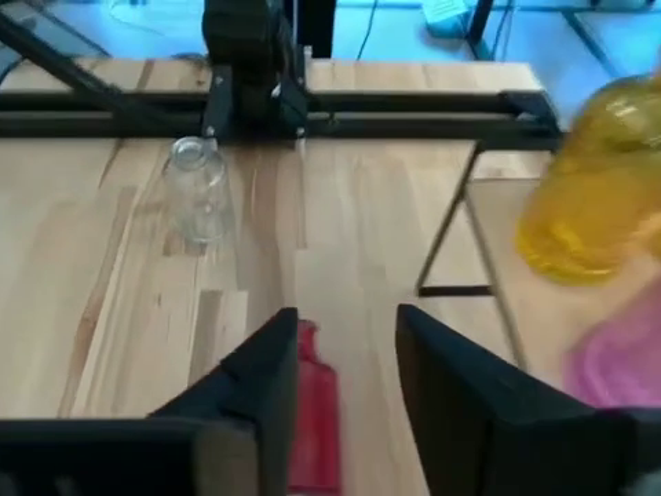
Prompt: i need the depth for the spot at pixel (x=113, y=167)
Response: 506mm

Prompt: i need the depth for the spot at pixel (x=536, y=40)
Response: 2594mm

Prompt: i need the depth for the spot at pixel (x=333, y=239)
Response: 464mm

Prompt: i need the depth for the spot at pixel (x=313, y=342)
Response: 390mm

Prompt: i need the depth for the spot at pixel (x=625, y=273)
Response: 271mm

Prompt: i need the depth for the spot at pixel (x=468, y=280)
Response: 443mm

